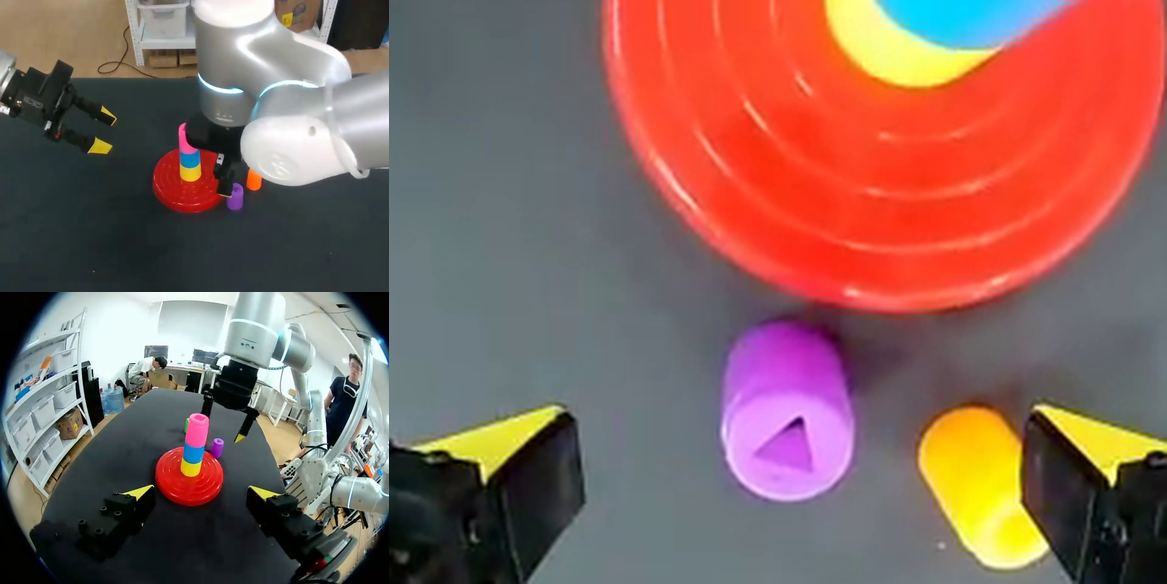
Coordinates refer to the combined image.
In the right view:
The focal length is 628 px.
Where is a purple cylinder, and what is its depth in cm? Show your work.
Position in the image: (789, 400)
Edge pixels: (721, 414), (854, 414)
Size in pixels = 854 - 721 = 133 px
Physical size ≈ 3.1 cm
Distance from the camera = focal length * physical size / size in pixels = 628 * 3.1 / 133 = 14.6 cm
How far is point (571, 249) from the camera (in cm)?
18.3
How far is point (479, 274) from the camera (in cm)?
18.1
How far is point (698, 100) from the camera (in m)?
0.160
